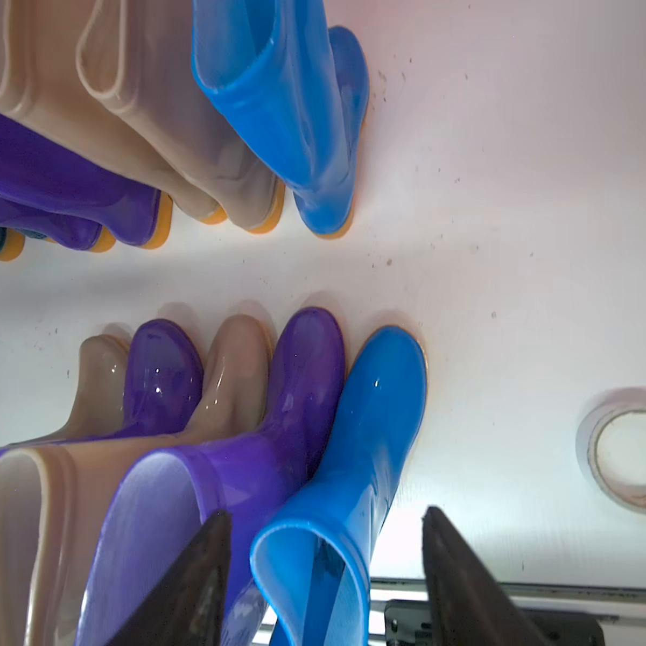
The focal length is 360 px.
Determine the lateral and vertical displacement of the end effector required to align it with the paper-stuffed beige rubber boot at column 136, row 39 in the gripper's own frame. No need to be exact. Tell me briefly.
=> Move 0.11 meters to the left and 0.13 meters up.
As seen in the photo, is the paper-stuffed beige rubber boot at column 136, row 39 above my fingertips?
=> Yes.
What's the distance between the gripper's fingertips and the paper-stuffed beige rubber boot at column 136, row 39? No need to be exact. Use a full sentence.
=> The Euclidean distance from the gripper fingertips to the paper-stuffed beige rubber boot at column 136, row 39 is 0.26 meters.
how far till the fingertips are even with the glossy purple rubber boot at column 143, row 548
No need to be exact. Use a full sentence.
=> To be level with the glossy purple rubber boot at column 143, row 548, the gripper must still advance 0.05 meters.
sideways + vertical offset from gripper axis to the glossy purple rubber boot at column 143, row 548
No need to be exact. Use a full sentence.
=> To line the gripper up with the glossy purple rubber boot at column 143, row 548, it should move 0.09 meters to the left and 0.08 meters down.
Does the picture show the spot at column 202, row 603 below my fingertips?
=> Yes.
